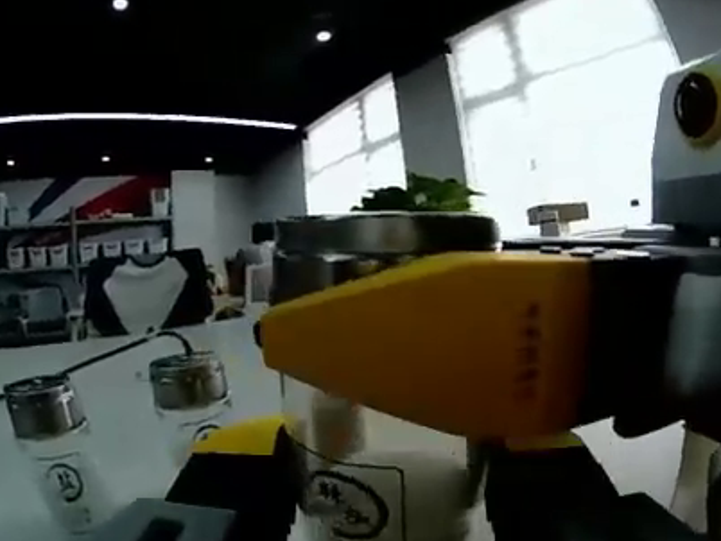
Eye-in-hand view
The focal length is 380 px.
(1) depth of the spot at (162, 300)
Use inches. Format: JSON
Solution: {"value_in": 43.6}
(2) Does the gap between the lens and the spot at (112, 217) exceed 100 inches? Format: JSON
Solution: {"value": true}
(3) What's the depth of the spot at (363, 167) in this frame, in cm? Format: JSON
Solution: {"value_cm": 367.1}
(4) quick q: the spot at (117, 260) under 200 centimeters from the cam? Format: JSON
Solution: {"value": true}
